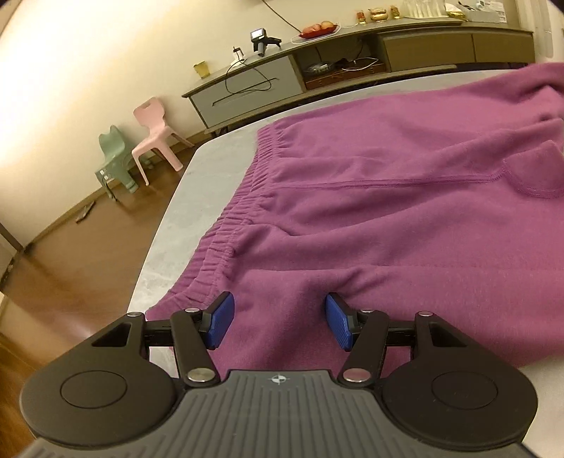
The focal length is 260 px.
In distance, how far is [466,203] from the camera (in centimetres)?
15.3

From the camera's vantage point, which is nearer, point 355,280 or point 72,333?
point 355,280

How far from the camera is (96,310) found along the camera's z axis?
1162 millimetres

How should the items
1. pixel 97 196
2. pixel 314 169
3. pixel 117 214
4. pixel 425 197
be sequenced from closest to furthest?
pixel 425 197, pixel 314 169, pixel 117 214, pixel 97 196

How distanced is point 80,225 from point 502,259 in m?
2.959

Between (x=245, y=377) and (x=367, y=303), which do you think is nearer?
(x=245, y=377)

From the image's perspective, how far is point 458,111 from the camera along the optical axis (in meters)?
0.229

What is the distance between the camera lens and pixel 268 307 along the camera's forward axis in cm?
16.0

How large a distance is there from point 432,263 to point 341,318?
80 mm

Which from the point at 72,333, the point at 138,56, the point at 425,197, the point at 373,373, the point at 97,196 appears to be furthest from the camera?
the point at 97,196

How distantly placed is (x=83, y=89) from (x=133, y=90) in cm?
52.3

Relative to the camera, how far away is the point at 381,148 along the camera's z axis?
22.9cm

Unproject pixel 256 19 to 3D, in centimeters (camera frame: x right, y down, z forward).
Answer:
(-14.0, -138.1, 124.0)

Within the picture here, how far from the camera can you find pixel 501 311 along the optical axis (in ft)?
0.334

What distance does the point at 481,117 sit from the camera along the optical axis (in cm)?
20.7

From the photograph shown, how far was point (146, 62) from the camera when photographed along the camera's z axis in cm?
142.4

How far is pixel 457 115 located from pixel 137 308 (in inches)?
15.95

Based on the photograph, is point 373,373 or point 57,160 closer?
point 373,373

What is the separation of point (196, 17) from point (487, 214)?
1.897 metres

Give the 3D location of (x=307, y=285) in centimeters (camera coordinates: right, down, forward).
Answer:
(1.7, 2.8, 15.4)

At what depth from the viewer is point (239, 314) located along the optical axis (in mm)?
169

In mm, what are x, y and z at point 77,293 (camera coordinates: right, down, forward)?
(-1342, 368, 1363)

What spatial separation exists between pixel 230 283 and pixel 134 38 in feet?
6.748
